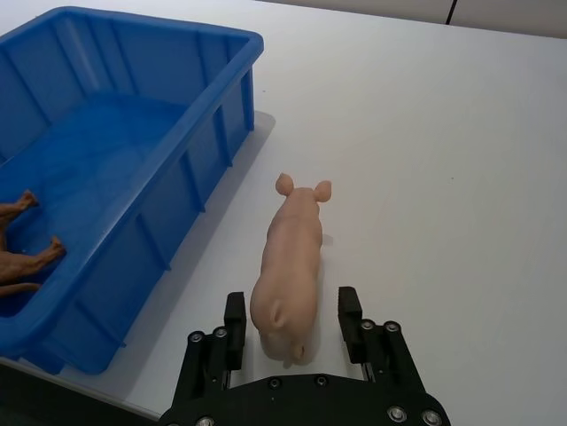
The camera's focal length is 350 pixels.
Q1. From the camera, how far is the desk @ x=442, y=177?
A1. 10.3 inches

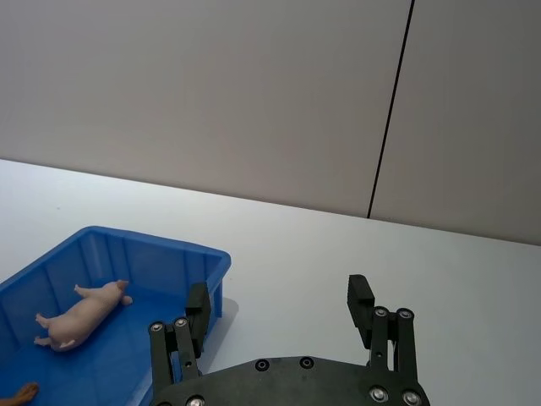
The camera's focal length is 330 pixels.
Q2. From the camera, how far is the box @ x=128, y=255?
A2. 14.7 inches

